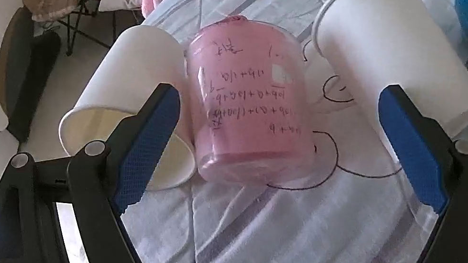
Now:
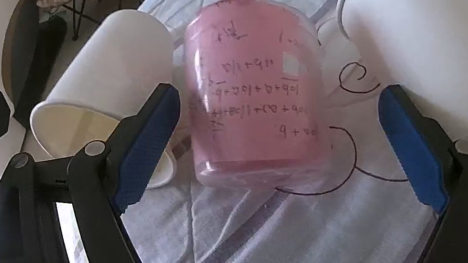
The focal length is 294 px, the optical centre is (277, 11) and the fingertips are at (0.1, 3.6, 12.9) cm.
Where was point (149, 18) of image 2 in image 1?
[163, 33]
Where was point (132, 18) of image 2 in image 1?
[150, 33]
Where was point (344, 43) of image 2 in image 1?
[320, 58]
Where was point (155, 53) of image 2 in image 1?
[170, 64]
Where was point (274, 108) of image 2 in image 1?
[264, 110]
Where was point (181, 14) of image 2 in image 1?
[181, 32]
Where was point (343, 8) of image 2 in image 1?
[318, 29]
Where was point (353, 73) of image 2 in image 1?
[336, 85]
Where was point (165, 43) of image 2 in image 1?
[177, 55]
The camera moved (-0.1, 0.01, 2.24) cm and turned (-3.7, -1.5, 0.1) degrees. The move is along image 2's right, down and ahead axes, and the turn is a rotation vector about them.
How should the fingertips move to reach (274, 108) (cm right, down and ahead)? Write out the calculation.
In image 1: (264, 110)
Lens distortion: small
With the camera's turn undone = (264, 110) rotated by (3.7, 1.5, -0.1) degrees = (272, 89)
Shift in y = 89 - 108 = -19 px
Pixels from centre = 89 - 11 = 78 px
Depth = (focal length * move down - pixels from centre * move ahead) / shift = (294 * 0.01 - 78 * 2.24) / (-19) = (2.94 - 174.72) / (-19) = -171.78 / (-19) = 9.0 cm
Right of the camera = (x - centre x) * depth / focal length = (274 - 277) * 9.0 / 294 = -0.1 cm
Down from the camera = (y - centre y) * depth / focal length = (108 - 11) * 9.0 / 294 = 3.0 cm
From the fingertips = (right, down, depth) - fingertips = (-0.1, 3.0, 9.0) - (0.1, 3.6, 12.9) = (-0.2, -0.6, -3.9) cm
Between the fingers? maybe
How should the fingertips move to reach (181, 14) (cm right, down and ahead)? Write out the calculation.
In image 1: (181, 32)
Lens distortion: small
With the camera's turn undone = (181, 32) rotated by (3.7, 1.5, -0.1) degrees = (190, 13)
Shift in x = 190 - 181 = 9 px, too small to triangulate
Depth ~ 22.4 cm
Right of the camera ~ -7.6 cm
Down from the camera ~ 0.2 cm
From the fingertips = (right, down, depth) - fingertips = (-7.6, 0.2, 22.4) - (0.1, 3.6, 12.9) = (-7.7, -3.4, 9.5) cm
Between the fingers? no
